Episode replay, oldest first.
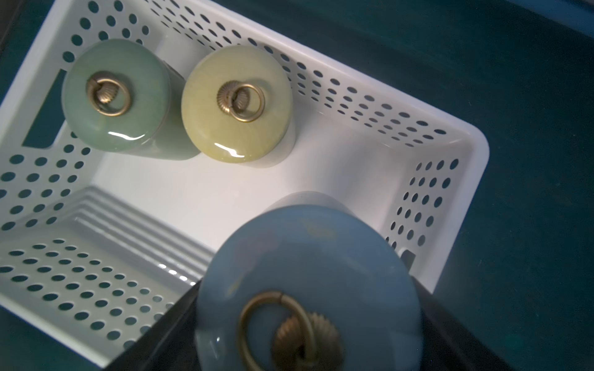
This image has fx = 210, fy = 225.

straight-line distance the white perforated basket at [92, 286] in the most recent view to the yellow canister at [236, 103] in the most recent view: 20.1cm.
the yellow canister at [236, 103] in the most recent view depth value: 13.4cm.
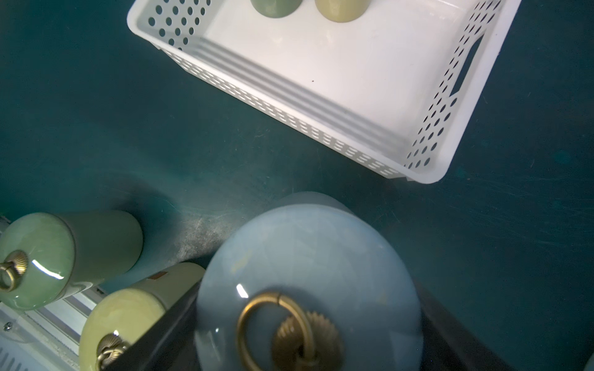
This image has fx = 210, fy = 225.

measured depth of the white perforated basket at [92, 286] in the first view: 18.4cm.
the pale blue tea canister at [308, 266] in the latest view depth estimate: 6.9cm.
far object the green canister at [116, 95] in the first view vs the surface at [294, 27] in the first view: The surface at [294, 27] in the first view.
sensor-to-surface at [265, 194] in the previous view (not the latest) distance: 22.7cm.
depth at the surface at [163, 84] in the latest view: 29.3cm.
